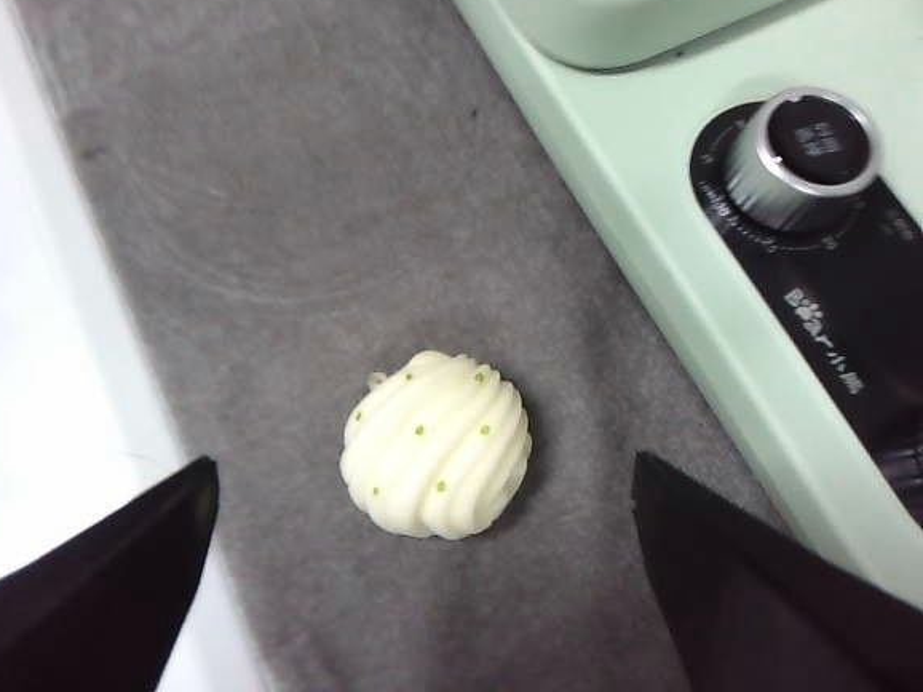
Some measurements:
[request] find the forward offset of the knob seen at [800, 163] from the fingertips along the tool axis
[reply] 0.077m
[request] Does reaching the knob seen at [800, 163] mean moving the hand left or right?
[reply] right
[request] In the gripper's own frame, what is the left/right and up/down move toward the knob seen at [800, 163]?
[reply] right 0.093m; up 0.040m
